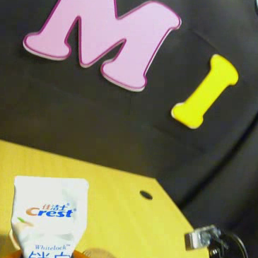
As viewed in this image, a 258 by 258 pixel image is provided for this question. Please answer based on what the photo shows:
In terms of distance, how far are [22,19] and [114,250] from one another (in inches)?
24.98

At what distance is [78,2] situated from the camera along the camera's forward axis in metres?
0.464

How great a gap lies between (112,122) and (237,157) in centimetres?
67.6

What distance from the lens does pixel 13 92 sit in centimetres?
53.1

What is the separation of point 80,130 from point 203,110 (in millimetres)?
454

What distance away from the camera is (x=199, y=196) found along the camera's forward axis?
102.0 centimetres

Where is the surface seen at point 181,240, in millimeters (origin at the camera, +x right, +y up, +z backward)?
(187, -367, -609)

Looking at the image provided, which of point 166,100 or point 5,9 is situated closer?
point 5,9

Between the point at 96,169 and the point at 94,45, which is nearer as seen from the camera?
the point at 94,45

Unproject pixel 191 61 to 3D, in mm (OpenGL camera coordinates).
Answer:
(213, 241, -688)

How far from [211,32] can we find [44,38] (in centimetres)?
53.1

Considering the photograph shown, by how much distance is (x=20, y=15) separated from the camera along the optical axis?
0.426 meters

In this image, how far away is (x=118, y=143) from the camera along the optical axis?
742 mm

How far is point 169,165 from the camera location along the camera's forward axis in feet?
2.955

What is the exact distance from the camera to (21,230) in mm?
105

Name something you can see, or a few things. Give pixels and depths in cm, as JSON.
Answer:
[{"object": "toothpaste", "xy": [48, 227], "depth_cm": 11.1}]

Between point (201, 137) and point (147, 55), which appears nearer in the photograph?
point (147, 55)

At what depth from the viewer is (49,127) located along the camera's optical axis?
62.4cm
